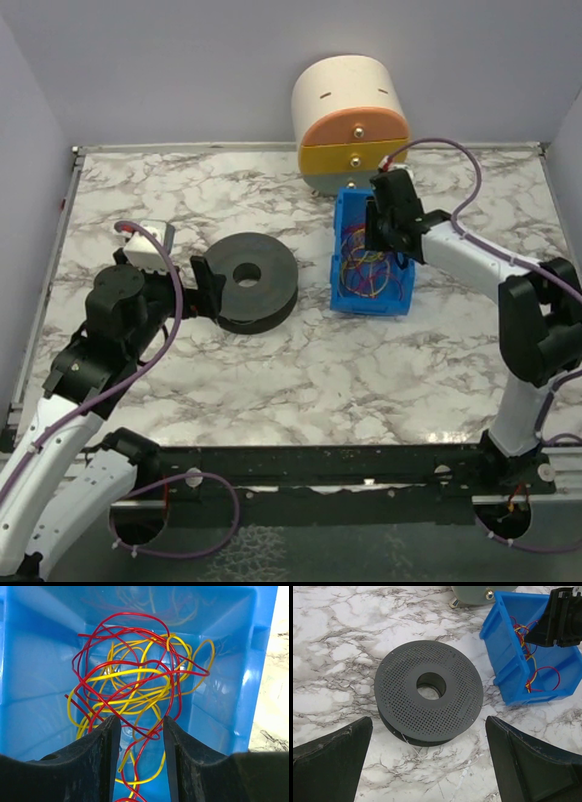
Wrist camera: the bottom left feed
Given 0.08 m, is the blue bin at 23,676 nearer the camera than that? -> No.
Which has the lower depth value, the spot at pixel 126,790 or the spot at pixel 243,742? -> The spot at pixel 243,742.
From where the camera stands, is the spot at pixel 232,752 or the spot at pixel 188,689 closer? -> The spot at pixel 232,752.
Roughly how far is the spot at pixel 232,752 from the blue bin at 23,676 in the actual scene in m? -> Roughly 0.135 m.
